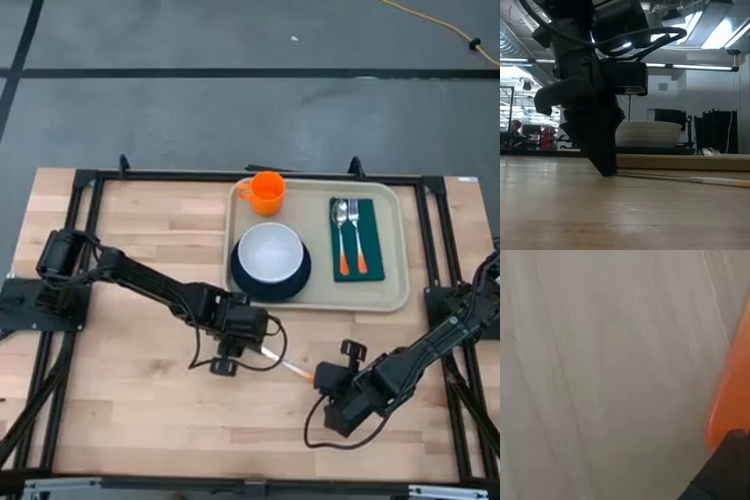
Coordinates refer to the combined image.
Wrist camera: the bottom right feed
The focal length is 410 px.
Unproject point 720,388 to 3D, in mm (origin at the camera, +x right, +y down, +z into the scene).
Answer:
(26, 4, 108)

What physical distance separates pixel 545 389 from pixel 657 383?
30mm

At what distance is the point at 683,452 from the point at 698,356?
26 millimetres

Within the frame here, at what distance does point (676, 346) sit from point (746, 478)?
4.5 cm

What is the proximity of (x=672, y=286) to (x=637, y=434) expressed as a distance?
40 mm

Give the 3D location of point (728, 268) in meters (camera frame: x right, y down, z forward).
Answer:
(0.028, -0.028, 0.107)

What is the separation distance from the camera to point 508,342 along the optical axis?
11.8 cm

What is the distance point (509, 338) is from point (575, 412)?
2.6cm

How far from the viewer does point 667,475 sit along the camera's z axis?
0.360 ft

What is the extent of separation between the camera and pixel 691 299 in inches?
4.29

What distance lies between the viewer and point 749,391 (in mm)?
105

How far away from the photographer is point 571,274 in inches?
4.52

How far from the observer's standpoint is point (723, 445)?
92 mm

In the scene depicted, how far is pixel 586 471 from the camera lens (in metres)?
0.114

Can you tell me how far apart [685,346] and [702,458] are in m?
0.030

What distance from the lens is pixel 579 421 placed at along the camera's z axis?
4.50 inches

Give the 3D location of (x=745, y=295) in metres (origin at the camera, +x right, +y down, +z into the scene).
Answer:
(0.032, -0.021, 0.107)

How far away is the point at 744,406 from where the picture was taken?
0.344 feet
